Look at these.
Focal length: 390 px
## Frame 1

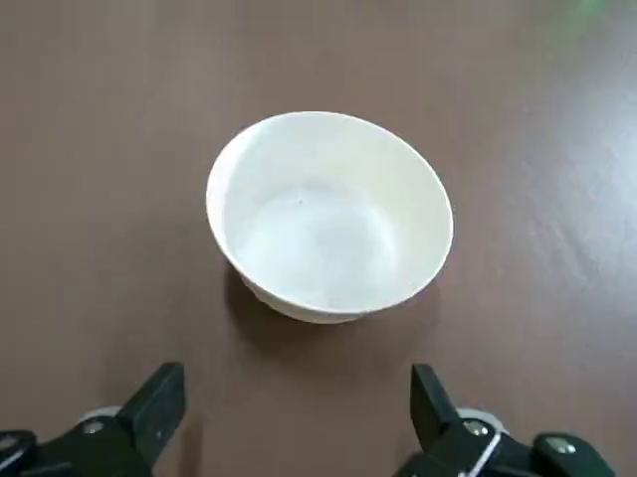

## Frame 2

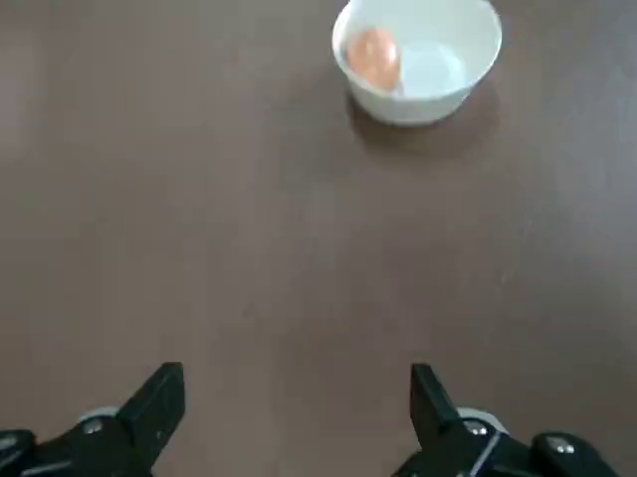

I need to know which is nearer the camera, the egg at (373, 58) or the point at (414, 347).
The point at (414, 347)
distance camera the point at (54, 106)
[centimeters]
~35.4 centimetres
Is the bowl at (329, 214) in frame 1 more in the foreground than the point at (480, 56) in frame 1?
Yep
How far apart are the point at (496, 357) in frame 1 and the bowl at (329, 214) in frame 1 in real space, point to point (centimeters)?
~12.3 centimetres
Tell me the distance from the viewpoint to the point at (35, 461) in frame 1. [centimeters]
~9.2 centimetres
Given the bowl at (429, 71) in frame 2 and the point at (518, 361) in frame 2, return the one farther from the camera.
The bowl at (429, 71) in frame 2
